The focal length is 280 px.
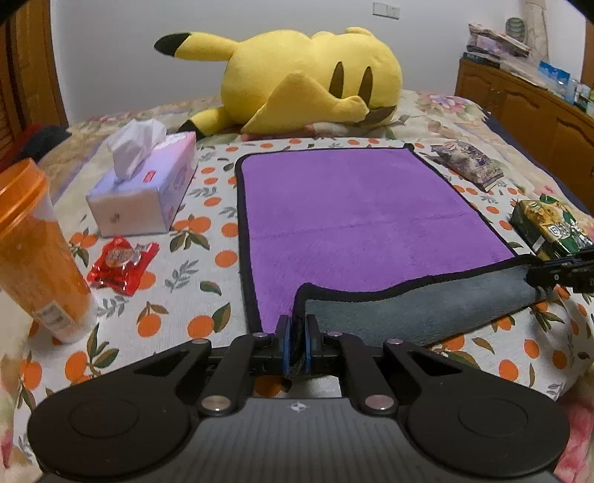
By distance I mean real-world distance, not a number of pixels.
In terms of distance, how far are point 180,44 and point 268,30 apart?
1.090 m

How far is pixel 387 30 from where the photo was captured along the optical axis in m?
1.149

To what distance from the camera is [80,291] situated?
164 millimetres

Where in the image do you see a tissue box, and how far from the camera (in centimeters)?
(145, 186), 22.5 centimeters

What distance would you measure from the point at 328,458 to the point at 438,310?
0.170 meters

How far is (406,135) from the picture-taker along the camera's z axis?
54.7cm

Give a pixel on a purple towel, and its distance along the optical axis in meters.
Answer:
[356,208], 0.293 meters

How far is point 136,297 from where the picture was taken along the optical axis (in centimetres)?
20.2

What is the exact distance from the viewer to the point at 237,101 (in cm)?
45.8

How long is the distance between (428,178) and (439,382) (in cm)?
35.8

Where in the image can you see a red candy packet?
[123,264]

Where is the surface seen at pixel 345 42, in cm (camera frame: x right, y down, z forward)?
(9.5, -44.1, 43.7)

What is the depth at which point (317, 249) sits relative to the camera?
0.802 feet

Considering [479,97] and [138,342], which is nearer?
[138,342]

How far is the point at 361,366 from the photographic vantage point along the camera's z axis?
0.078m

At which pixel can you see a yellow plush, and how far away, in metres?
(304,78), 0.372 metres

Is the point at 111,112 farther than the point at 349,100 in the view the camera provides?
Yes

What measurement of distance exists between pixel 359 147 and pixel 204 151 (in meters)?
0.258

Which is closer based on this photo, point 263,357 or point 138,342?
point 263,357

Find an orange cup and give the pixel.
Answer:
(37,256)

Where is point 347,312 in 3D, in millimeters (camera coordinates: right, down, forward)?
(32, 37, 180)

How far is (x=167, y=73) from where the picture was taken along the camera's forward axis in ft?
3.771
